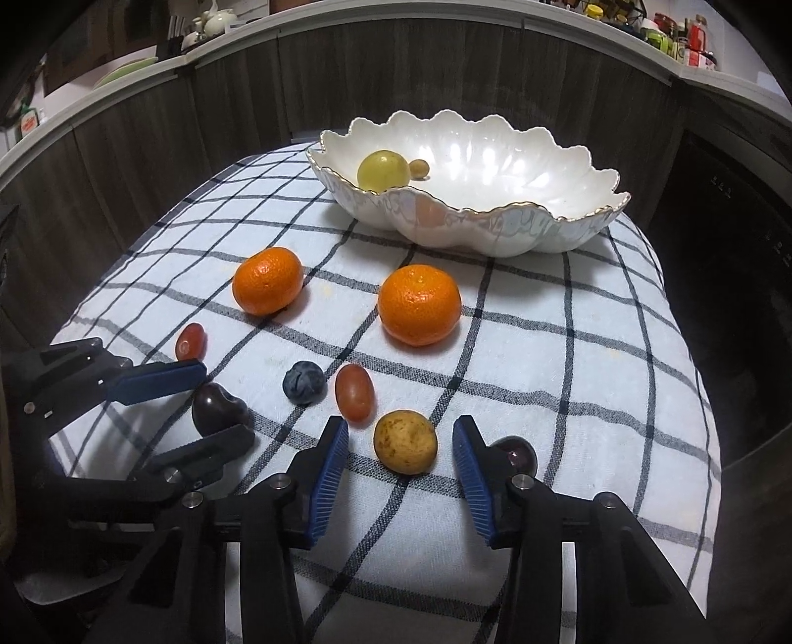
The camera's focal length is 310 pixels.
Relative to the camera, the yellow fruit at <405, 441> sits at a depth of 11 cm.
